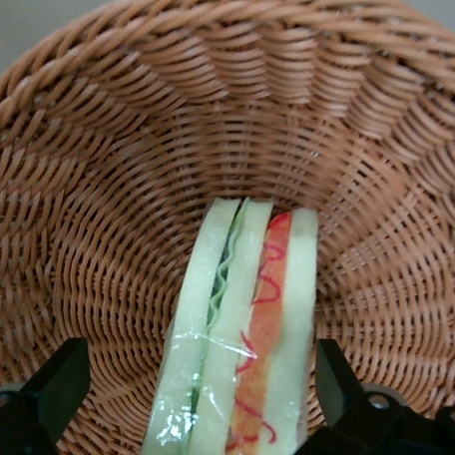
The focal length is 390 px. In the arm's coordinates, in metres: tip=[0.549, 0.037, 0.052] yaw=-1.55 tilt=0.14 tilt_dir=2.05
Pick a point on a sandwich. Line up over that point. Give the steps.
Sandwich: pixel (235, 325)
Where the gripper would land: (205, 344)
Error right in the image ≈ 0.014 m
Error up in the image ≈ 0.020 m
Image right, in the arm's axes = (cos(yaw), sin(yaw)) = (cos(-1.55), sin(-1.55)) = (0.021, -1.000)
Image up, in the arm's axes = (-sin(yaw), cos(yaw)) = (1.000, 0.021)
Move = error right × image right + error up × image up = 0.014 × (0.021, -1.000) + 0.020 × (1.000, 0.021) = (0.020, -0.014) m
Target = tip + move = (0.549, 0.037) + (0.020, -0.014) = (0.569, 0.023) m
Length of the move = √(0.020² + (-0.014)²) = 0.024 m
Already lined up (within 0.02 m)? 0.024 ≥ 0.02, so no
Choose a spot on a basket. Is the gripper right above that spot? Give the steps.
Basket: pixel (63, 196)
Where the gripper would land: (205, 344)
Error right in the image ≈ -0.080 m
Error up in the image ≈ 0.056 m
Image right, in the arm's axes = (cos(yaw), sin(yaw)) = (cos(-1.55), sin(-1.55)) = (0.021, -1.000)
Image up, in the arm's axes = (-sin(yaw), cos(yaw)) = (1.000, 0.021)
Move = error right × image right + error up × image up = -0.080 × (0.021, -1.000) + 0.056 × (1.000, 0.021) = (0.054, 0.081) m
Target = tip + move = (0.549, 0.037) + (0.054, 0.081) = (0.603, 0.118) m
Length of the move = √(0.054² + 0.081²) = 0.097 m
Lined up (within 0.02 m)? 0.097 ≥ 0.02, so no
